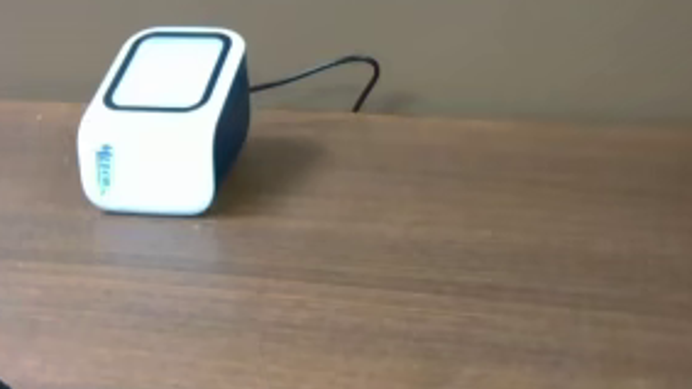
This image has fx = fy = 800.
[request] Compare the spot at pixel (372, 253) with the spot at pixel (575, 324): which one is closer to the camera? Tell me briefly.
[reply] The spot at pixel (575, 324) is nearer.
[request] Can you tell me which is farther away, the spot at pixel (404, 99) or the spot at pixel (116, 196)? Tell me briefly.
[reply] I'd go with the spot at pixel (404, 99).
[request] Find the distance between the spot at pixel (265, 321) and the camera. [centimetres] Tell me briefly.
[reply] Somewhere near 42.3 cm.
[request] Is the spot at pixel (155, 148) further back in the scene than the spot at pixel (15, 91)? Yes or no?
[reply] No.
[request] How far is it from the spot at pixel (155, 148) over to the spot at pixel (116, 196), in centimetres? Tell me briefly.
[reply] 4.7 cm
